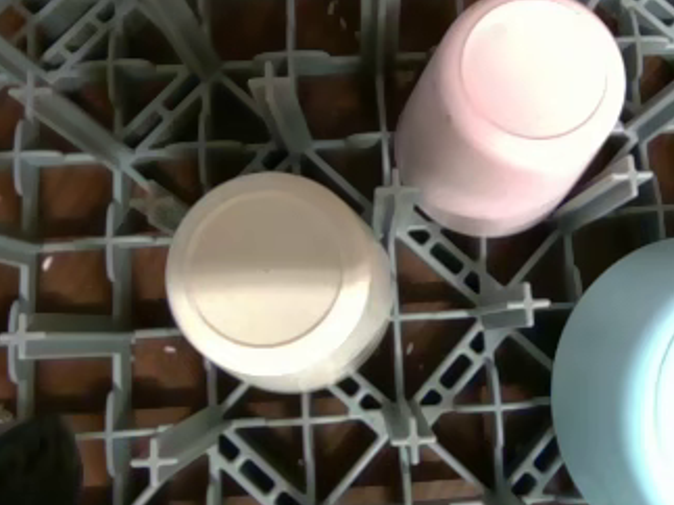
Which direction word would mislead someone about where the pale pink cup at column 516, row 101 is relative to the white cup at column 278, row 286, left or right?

Left

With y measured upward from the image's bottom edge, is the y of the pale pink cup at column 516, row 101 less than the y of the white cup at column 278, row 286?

No

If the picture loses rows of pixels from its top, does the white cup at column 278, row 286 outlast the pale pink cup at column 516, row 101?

Yes

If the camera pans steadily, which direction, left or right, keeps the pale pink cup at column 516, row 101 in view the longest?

Right

